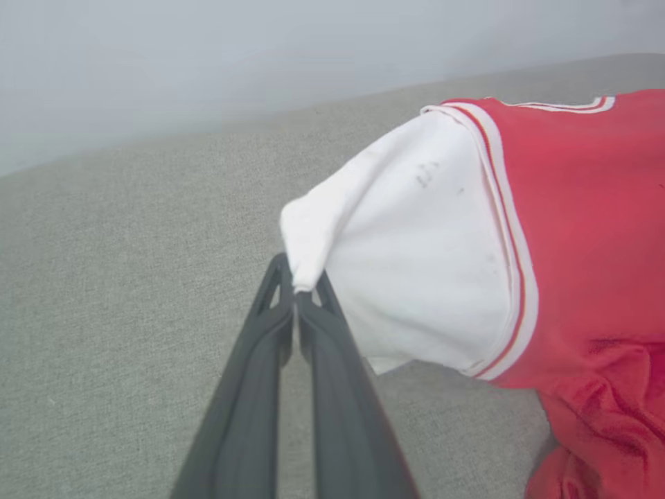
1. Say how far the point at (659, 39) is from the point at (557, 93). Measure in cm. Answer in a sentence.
Going straight from the point at (659, 39) to the point at (557, 93) covers 56.4 cm.
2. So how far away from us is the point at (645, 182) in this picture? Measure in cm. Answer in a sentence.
The estimated depth of the point at (645, 182) from the camera is 17.8 cm.
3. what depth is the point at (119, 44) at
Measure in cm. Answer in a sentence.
The point at (119, 44) has a depth from the camera of 39.8 cm.
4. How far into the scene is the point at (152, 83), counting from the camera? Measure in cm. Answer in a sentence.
The depth of the point at (152, 83) is 44.9 cm.
